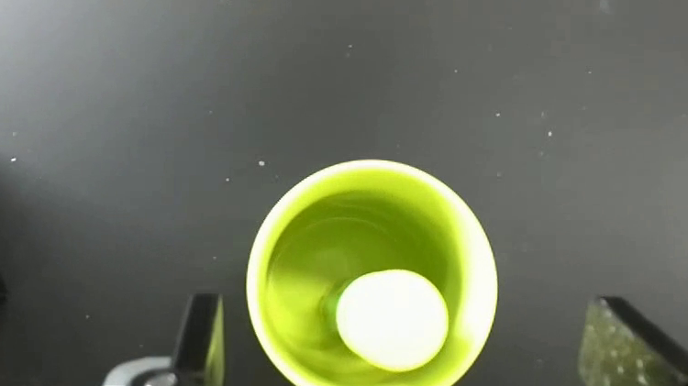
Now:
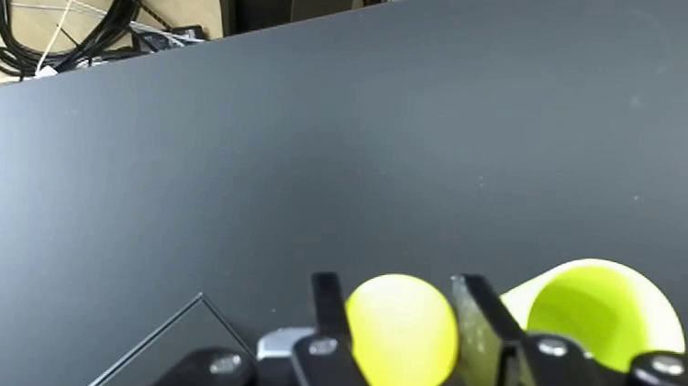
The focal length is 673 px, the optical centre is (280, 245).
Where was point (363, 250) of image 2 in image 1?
[154, 95]
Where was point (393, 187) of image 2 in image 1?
[223, 25]
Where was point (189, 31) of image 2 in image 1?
out of view
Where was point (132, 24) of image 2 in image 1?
out of view
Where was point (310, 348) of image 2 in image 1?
on the gripper
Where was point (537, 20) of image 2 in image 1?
out of view
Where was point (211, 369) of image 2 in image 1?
on the gripper
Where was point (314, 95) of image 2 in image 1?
out of view
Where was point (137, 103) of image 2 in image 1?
out of view
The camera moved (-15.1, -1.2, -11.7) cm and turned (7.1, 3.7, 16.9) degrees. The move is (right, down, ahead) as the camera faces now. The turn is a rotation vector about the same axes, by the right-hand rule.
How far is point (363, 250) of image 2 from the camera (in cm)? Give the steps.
Match in image 1: (154, 95)
Lens distortion: small
Without the rotation = (154, 95) rotated by (-7.1, -3.7, -16.9) degrees = (85, 227)
Shift in x = 85 - 363 = -278 px
Pixels from centre = 85 - 280 = -195 px
Depth = (focal length * move right - pixels from centre * move ahead) / shift = (673 * (-15.1) - (-195) * (-11.7)) / (-278) = (-10162.3 - 2281.5) / (-278) = -12443.8 / (-278) = 44.8 cm
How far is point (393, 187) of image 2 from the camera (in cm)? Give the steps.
Match in image 1: (223, 25)
Lens distortion: small
Without the rotation = (223, 25) rotated by (-7.1, -3.7, -16.9) degrees = (133, 143)
Shift in x = 133 - 393 = -260 px
Pixels from centre = 133 - 280 = -147 px
Depth = (focal length * move right - pixels from centre * move ahead) / shift = (673 * (-15.1) - (-147) * (-11.7)) / (-260) = (-10162.3 - 1719.9) / (-260) = -11882.2 / (-260) = 45.7 cm
